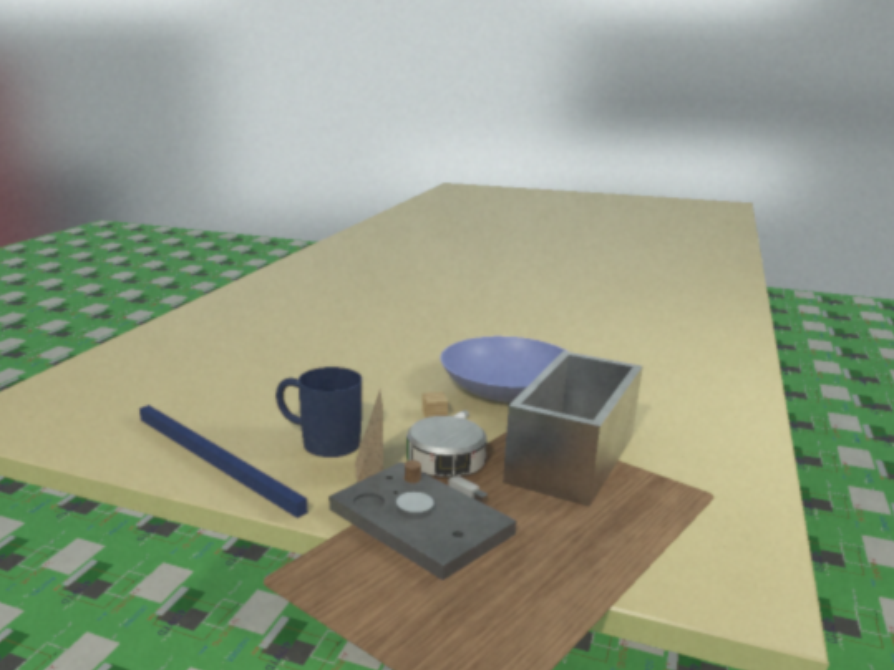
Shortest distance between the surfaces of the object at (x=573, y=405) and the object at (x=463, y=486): 3.9 cm
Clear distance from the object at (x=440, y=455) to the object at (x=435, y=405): 5.8 cm
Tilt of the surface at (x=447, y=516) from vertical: 90 degrees
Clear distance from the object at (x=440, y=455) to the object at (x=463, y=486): 0.9 cm
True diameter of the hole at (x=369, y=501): 3.0 cm
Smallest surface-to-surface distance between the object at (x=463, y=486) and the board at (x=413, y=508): 1.4 cm
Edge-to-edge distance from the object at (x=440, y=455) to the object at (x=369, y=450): 2.8 cm
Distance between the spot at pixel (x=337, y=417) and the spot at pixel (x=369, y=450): 6.4 cm
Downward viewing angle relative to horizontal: 20 degrees
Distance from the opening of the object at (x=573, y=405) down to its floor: 7.9 cm
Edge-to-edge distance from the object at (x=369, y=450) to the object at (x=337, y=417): 1.7 cm
